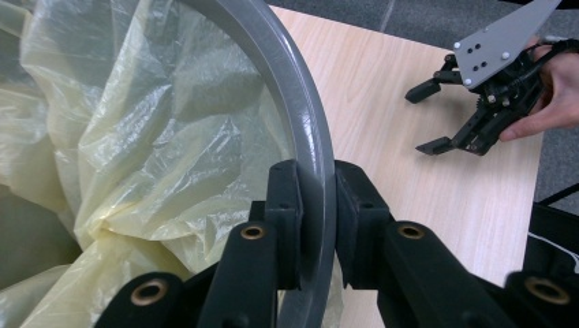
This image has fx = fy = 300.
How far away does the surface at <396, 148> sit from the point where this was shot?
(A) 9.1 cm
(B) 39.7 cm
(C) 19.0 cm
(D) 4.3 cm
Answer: B
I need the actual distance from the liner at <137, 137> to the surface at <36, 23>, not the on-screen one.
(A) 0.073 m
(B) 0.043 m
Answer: A
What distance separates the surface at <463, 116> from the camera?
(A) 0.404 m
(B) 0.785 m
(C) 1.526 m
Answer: A
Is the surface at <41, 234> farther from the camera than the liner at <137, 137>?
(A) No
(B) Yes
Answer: B
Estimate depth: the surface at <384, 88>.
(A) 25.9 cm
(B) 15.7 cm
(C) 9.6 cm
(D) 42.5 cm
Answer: D
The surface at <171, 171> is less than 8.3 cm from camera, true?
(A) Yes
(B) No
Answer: B
